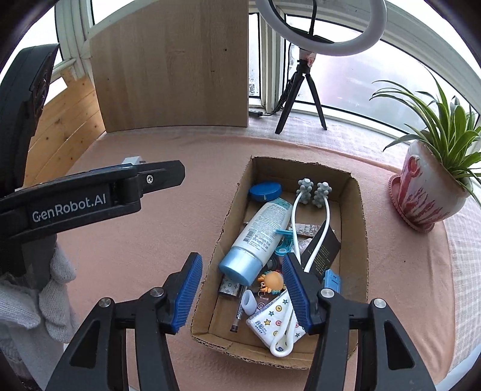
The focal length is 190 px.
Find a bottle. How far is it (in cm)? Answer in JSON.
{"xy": [256, 243], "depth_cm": 21.3}
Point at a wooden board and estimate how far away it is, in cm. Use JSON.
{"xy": [171, 64], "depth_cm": 34.8}
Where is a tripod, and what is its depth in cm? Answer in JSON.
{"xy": [303, 69], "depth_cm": 31.5}
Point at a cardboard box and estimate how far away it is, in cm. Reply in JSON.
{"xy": [214, 314], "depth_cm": 20.3}
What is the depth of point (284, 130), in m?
0.435
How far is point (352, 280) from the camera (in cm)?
18.6
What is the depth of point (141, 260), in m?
0.255
